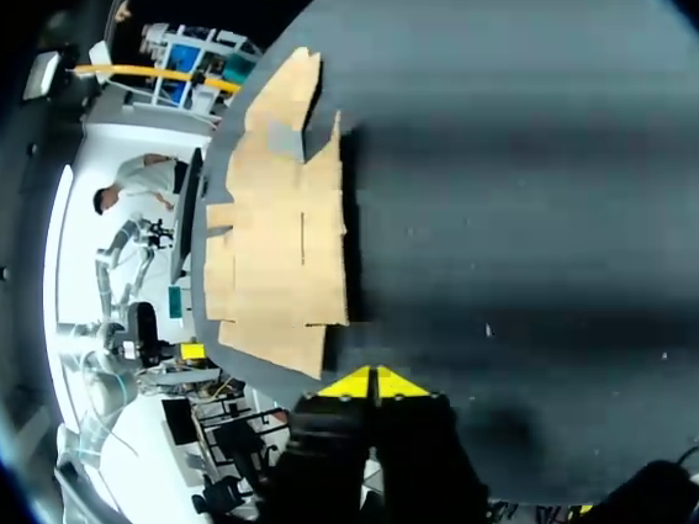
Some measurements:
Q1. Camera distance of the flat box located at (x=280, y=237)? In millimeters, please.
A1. About 241 millimeters.

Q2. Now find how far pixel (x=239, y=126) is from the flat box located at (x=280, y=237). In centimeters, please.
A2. About 36.7 centimeters.

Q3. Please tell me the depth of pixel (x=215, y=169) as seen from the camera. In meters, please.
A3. About 0.568 meters.

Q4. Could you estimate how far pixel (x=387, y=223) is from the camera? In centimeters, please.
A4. About 14.7 centimeters.

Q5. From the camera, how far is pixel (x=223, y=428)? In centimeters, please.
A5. About 193.2 centimeters.

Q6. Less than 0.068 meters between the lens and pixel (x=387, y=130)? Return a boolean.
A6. False

